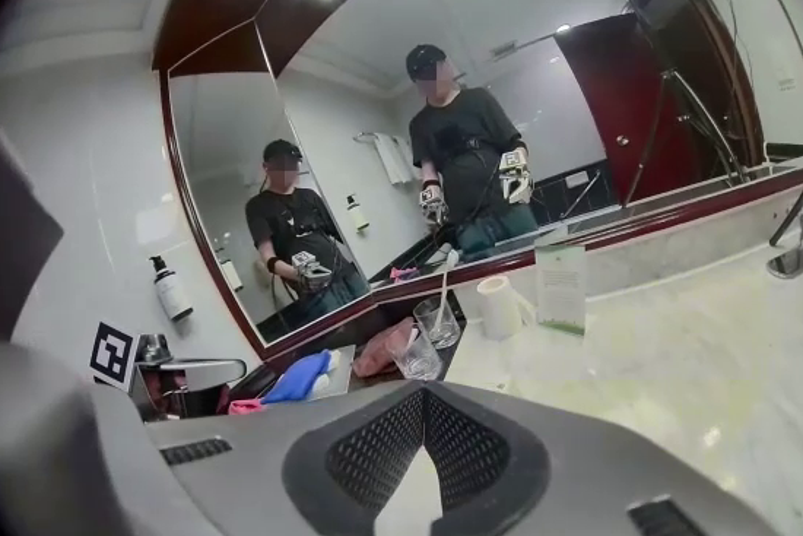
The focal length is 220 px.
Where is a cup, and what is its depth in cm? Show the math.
Pixel: (416, 357)
Endpoints: (398, 365), (432, 344)
Span in the image = √((432 - 398)² + (365 - 344)²) = 40 px
Physical span ≈ 7.0 cm
Distance = focal length × physical span / span in the image = 220 × 7.0 / 40 = 38.5 cm
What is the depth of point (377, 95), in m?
1.482
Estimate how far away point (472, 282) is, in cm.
45.7
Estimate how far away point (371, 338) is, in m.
0.610
